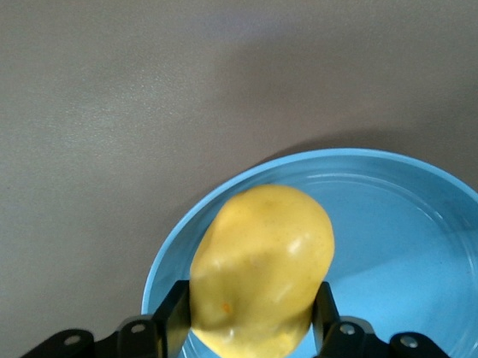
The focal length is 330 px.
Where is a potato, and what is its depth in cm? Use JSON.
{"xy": [261, 275], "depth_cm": 13.4}
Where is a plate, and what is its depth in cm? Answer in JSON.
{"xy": [427, 237], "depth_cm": 17.7}
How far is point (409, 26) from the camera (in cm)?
15.6
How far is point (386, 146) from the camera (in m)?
0.172
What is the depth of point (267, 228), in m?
0.137
